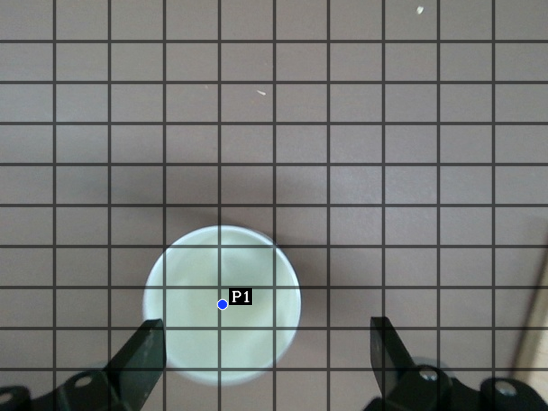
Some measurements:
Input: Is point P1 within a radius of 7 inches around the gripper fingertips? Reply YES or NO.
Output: YES
